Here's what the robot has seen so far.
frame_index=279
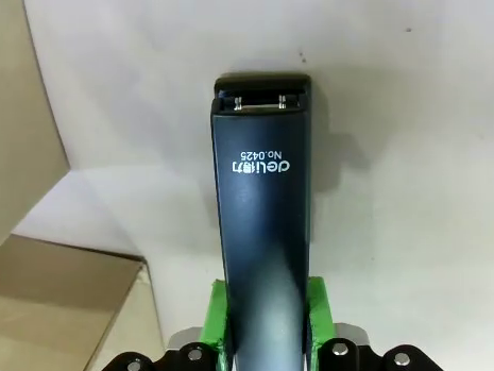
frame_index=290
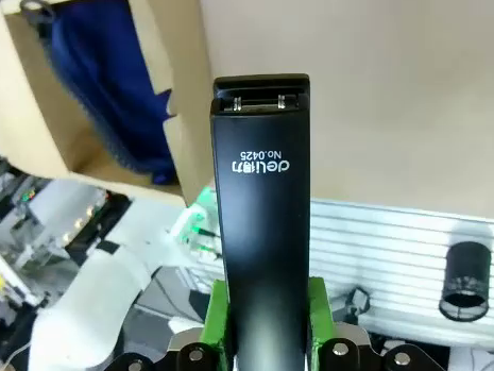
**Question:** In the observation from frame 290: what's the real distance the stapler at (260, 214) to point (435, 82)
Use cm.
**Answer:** 24

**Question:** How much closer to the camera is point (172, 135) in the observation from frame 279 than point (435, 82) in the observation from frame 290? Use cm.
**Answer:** 13

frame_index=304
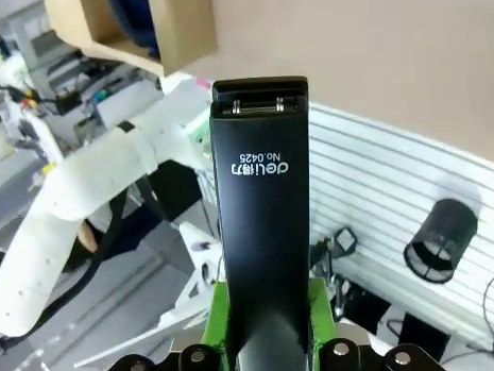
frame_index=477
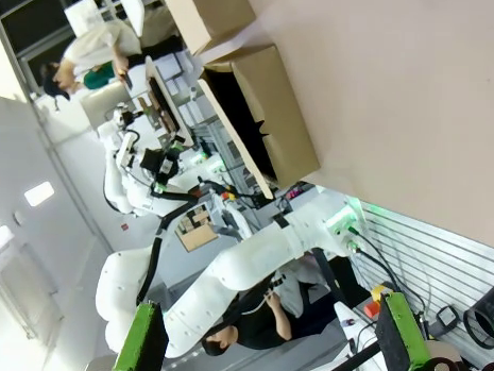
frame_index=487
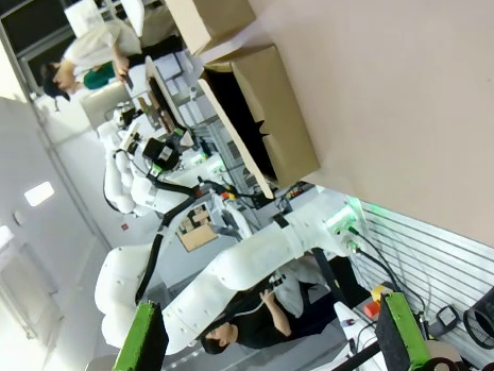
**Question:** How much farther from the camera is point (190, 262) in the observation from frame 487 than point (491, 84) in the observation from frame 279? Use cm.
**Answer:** 573

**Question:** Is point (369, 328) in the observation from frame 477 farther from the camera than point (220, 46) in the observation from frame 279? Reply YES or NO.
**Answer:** YES

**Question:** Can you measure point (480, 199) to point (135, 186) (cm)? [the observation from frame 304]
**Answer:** 230

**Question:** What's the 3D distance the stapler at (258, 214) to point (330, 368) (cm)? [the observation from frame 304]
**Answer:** 5

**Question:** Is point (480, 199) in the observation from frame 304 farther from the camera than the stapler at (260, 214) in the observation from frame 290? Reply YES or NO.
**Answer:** YES

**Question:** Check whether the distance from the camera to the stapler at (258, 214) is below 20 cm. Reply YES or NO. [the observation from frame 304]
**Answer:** YES

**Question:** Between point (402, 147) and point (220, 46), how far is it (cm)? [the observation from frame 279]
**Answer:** 7

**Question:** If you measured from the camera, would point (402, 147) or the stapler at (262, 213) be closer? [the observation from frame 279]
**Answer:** stapler at (262, 213)

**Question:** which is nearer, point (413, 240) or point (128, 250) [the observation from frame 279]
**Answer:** point (413, 240)

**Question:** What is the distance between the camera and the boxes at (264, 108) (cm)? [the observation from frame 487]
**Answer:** 63

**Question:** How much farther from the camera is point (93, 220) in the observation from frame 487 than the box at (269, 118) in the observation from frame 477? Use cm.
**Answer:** 550

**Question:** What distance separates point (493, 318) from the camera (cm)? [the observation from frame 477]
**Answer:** 48

